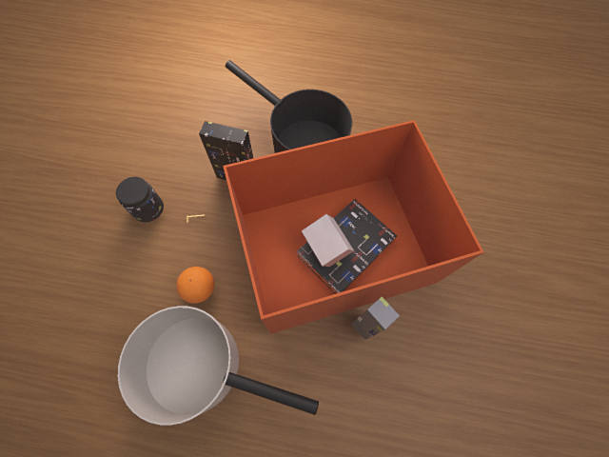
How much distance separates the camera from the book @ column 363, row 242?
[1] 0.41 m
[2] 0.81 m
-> 2
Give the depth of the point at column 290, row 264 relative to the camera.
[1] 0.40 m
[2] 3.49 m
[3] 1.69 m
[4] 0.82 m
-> 4
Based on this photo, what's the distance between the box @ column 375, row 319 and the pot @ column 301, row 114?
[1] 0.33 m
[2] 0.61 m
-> 2
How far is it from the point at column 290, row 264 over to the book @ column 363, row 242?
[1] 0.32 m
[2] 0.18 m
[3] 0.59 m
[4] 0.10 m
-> 2
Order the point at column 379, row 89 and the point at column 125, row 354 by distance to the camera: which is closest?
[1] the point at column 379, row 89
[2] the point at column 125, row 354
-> 2
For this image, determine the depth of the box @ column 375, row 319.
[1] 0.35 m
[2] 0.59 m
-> 2
